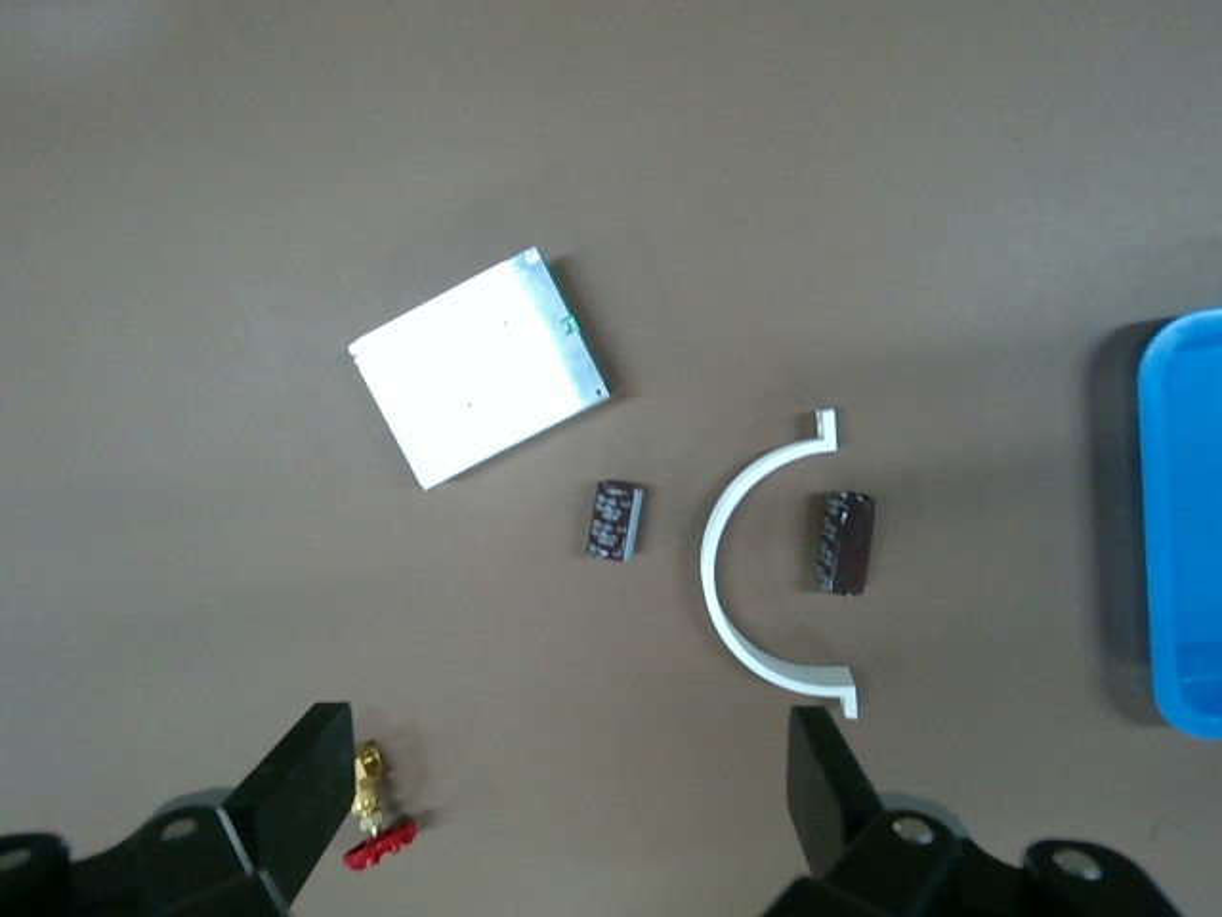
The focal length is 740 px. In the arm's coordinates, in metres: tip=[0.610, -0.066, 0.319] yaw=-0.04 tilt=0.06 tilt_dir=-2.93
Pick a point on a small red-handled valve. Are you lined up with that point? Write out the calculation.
Small red-handled valve: at (373, 822)
Spot straight below the gripper: (629, 516)
Offset right in the image ≈ -0.185 m
Offset up in the image ≈ -0.221 m
Image right, in the arm's axes = (cos(yaw), sin(yaw)) = (cos(-0.04), sin(-0.04)) = (0.999, -0.040)
Image up, in the arm's axes = (-sin(yaw), cos(yaw)) = (0.040, 0.999)
Move = offset right × image right + offset up × image up = -0.185 × (0.999, -0.040) + (-0.221) × (0.040, 0.999) = (-0.194, -0.213) m
Target = tip + move = (0.610, -0.066) + (-0.194, -0.213) = (0.416, -0.279) m
Length of the move = √((-0.194)² + (-0.213)²) = 0.288 m
Lined up (within 0.02 m)? 0.288 ≥ 0.02, so no
